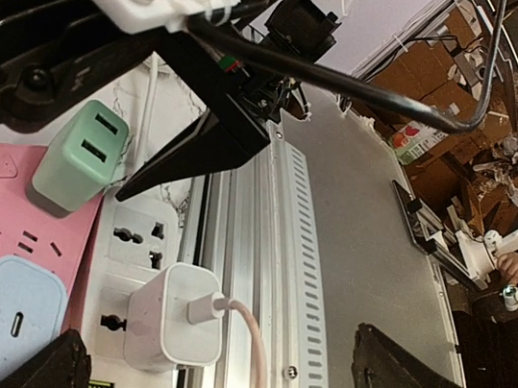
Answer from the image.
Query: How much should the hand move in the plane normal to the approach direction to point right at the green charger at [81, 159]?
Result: 2.2 inches to the left and 1.7 inches up
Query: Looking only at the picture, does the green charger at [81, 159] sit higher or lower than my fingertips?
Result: Higher
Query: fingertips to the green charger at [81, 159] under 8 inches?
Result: Yes
